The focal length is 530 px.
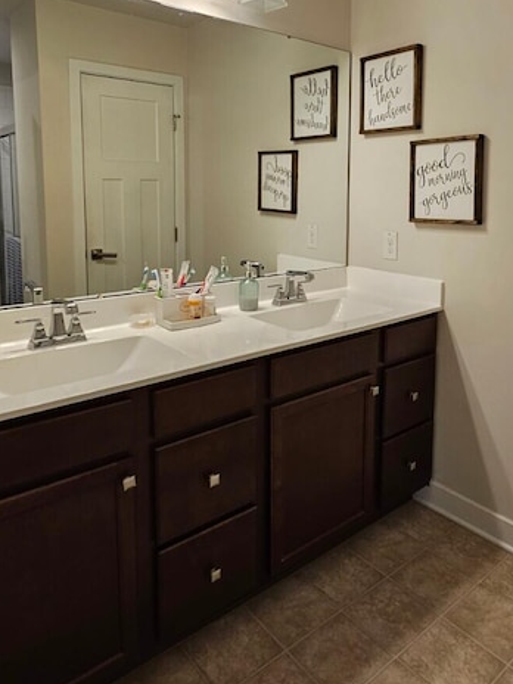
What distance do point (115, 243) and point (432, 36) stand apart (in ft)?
4.85

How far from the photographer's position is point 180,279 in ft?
6.68

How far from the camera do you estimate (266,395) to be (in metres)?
1.70

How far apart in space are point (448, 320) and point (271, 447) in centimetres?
93

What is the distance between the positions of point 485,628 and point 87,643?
3.86ft

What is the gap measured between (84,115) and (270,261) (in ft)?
3.12

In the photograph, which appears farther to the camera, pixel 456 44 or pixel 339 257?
pixel 339 257

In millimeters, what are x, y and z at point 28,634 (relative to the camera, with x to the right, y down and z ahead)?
(-509, 643, 1422)

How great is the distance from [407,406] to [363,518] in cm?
45

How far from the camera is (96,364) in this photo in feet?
5.73

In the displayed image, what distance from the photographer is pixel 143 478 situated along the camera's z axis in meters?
1.50

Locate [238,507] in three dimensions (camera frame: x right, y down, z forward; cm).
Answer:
(-4, 47, 174)

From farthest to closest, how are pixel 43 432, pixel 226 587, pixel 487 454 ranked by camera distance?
1. pixel 487 454
2. pixel 226 587
3. pixel 43 432

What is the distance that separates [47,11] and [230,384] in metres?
1.30

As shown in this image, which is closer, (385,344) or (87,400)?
(87,400)

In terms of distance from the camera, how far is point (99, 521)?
4.77 feet

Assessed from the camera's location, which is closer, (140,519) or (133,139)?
(140,519)

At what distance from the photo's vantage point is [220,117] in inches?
79.7

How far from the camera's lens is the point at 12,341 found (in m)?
1.75

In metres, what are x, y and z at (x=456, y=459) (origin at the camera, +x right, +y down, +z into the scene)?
(0.84, 0.46, 2.26)

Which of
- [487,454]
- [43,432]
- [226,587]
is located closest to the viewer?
[43,432]

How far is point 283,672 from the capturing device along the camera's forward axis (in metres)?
1.70

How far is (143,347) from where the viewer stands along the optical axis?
69.6 inches
